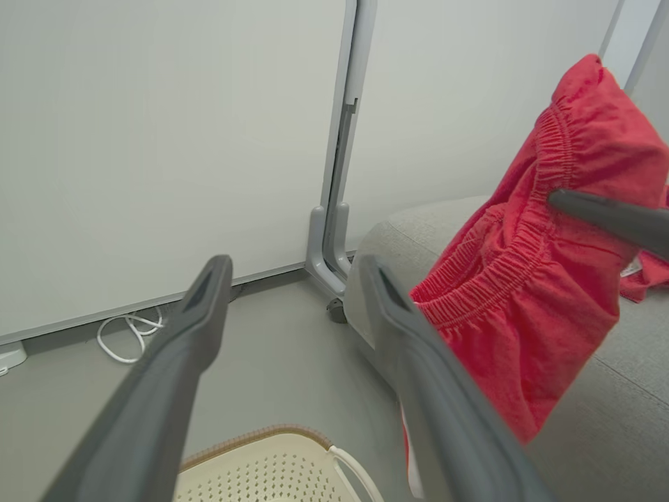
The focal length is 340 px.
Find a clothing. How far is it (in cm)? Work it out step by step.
Pixel: (517, 293)
Edge pixels: (489, 199), (618, 290)
Apparent size = √((618 - 489)² + (290 - 199)²) = 158 px
Physical size ≈ 8.2 cm
Distance = focal length · physical size / apparent size = 340 · 8.2 / 158 = 17.6 cm
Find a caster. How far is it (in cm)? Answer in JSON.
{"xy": [334, 316], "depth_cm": 84.5}
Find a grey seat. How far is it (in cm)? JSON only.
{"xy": [644, 438], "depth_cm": 29.1}
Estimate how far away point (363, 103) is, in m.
0.78
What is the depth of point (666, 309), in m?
0.37
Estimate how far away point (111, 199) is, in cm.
59.8
